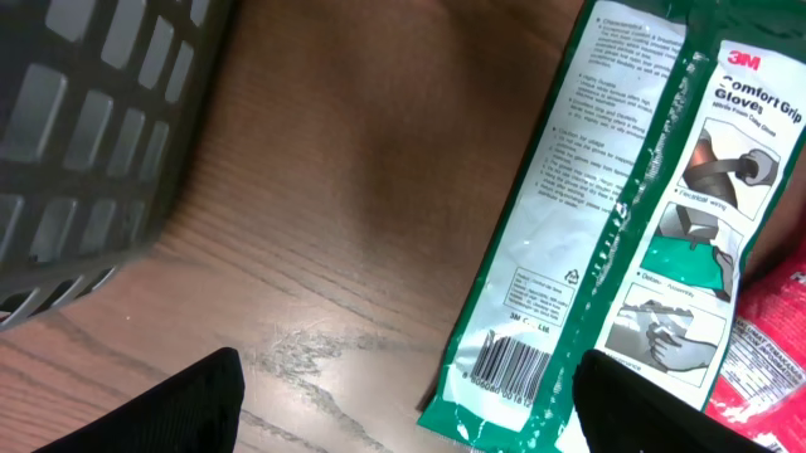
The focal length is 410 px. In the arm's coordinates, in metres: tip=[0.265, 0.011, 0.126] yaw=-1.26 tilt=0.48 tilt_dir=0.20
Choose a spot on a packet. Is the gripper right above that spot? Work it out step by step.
Packet: at (622, 291)
Where the gripper would land: (390, 291)
Gap right in the picture ≈ 0.122 m
Gap up in the picture ≈ 0.004 m
Picture right, in the arm's axes = (cos(yaw), sin(yaw)) = (cos(-1.26), sin(-1.26)) = (0.306, -0.952)
Picture up, in the arm's axes = (-sin(yaw), cos(yaw)) = (0.952, 0.306)
Move = gap right * picture right + gap up * picture up = 0.122 * (0.306, -0.952) + 0.004 * (0.952, 0.306) = (0.041, -0.115) m
Target = tip + move = (0.265, 0.011) + (0.041, -0.115) = (0.306, -0.104) m
Length of the move = sqrt(0.041^2 + (-0.115)^2) = 0.122 m
Lined up (within 0.02 m)? 0.122 >= 0.02, so no
